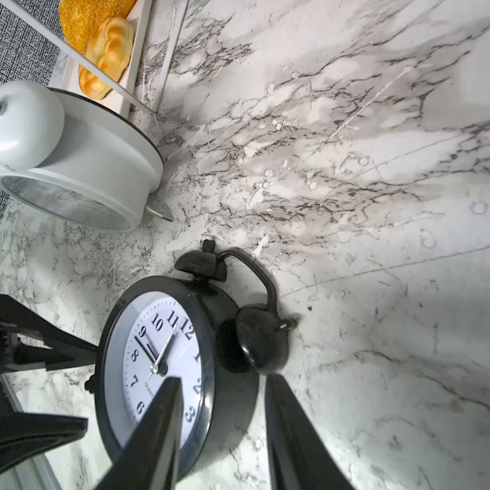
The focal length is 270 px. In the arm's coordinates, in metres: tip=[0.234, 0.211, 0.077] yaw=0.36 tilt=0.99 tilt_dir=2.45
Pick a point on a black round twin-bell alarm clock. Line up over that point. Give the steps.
Black round twin-bell alarm clock: at (179, 330)
Going straight down, the gripper lands at: (302, 377)
Error right in the picture ≈ -0.061 m
Error up in the picture ≈ 0.022 m
Picture right, in the arm's axes = (cos(yaw), sin(yaw)) = (cos(0.36), sin(0.36)) = (0.936, 0.352)
Picture up, in the arm's axes = (-sin(yaw), cos(yaw)) = (-0.352, 0.936)
Move = error right × picture right + error up × picture up = -0.061 × (0.936, 0.352) + 0.022 × (-0.352, 0.936) = (-0.065, -0.001) m
Target = tip + move = (0.234, 0.211) + (-0.065, -0.001) = (0.169, 0.210) m
Length of the move = √((-0.065)² + (-0.001)²) = 0.065 m
Lined up before moving (within 0.02 m)? 0.065 ≥ 0.02, so no
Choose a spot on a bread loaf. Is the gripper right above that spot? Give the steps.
Bread loaf: at (108, 52)
Going straight down, the gripper lands at: (302, 377)
Error right in the picture ≈ -0.205 m
Error up in the picture ≈ 0.338 m
Picture right, in the arm's axes = (cos(yaw), sin(yaw)) = (cos(0.36), sin(0.36)) = (0.936, 0.352)
Picture up, in the arm's axes = (-sin(yaw), cos(yaw)) = (-0.352, 0.936)
Move = error right × picture right + error up × picture up = -0.205 × (0.936, 0.352) + 0.338 × (-0.352, 0.936) = (-0.311, 0.244) m
Target = tip + move = (0.234, 0.211) + (-0.311, 0.244) = (-0.077, 0.455) m
Length of the move = √((-0.311)² + 0.244²) = 0.395 m
Lined up (within 0.02 m)? 0.395 ≥ 0.02, so no
